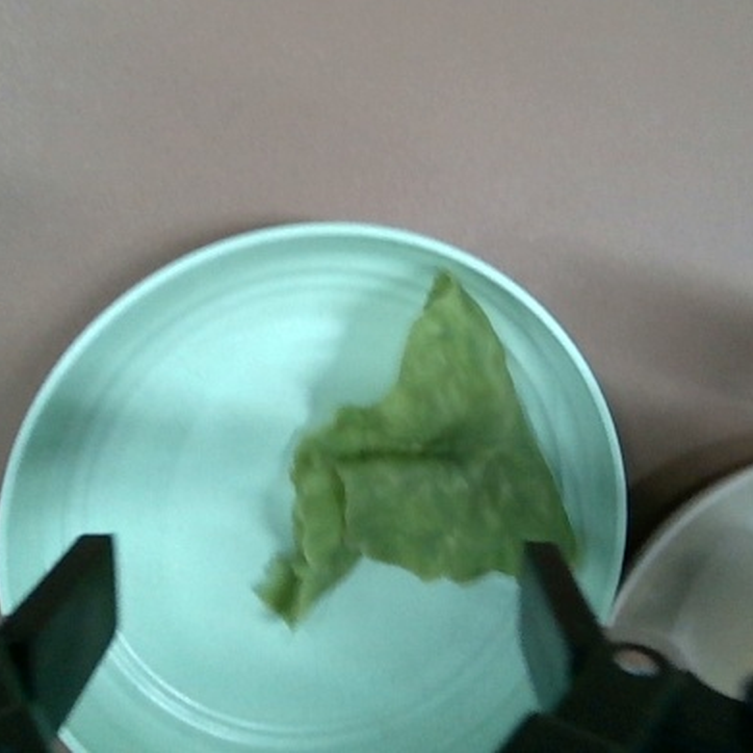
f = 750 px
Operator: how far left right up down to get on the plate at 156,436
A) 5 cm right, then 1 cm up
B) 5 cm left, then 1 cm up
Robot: B
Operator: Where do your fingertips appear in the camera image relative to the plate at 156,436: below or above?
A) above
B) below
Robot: B
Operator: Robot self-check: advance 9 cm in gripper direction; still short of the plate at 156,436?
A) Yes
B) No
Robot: B
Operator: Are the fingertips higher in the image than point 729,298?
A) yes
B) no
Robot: B
